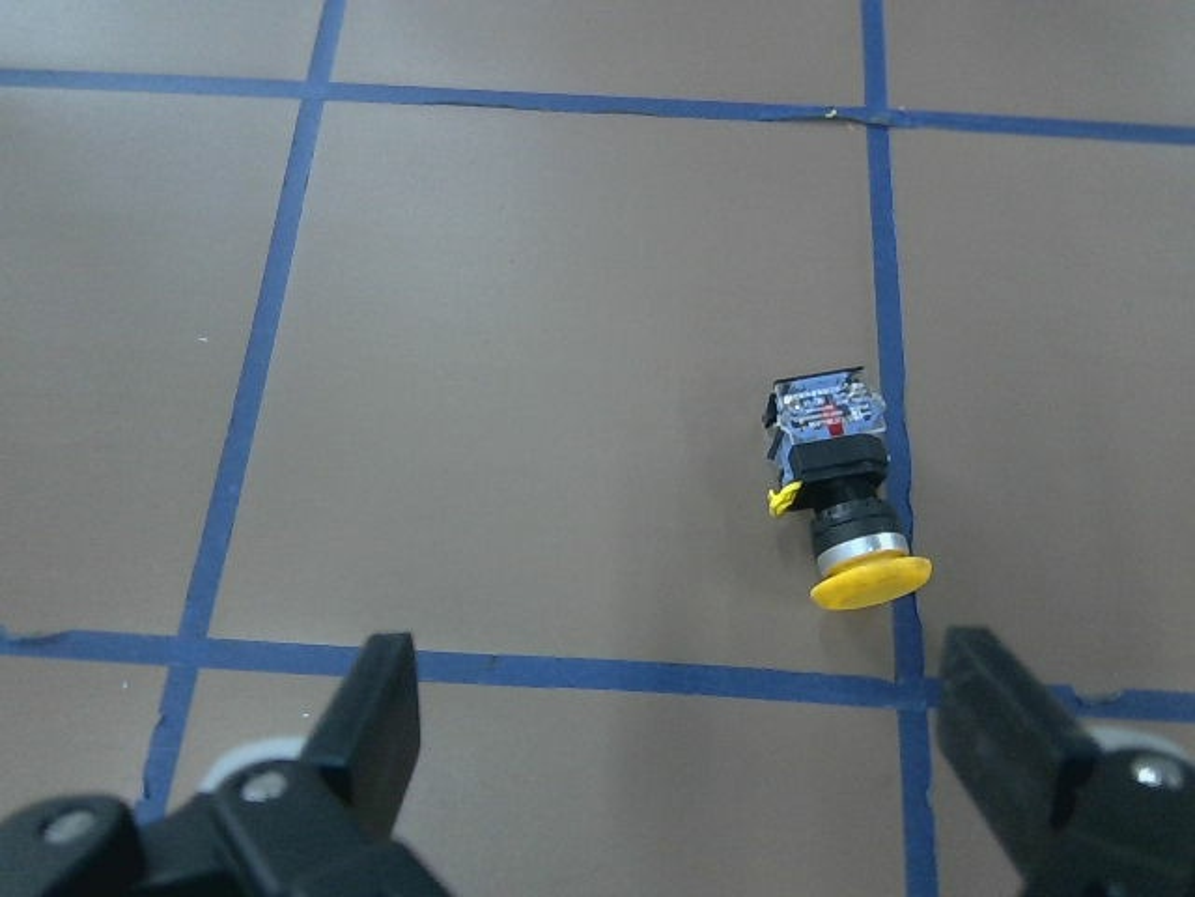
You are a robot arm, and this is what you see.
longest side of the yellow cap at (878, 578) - 3.8 cm
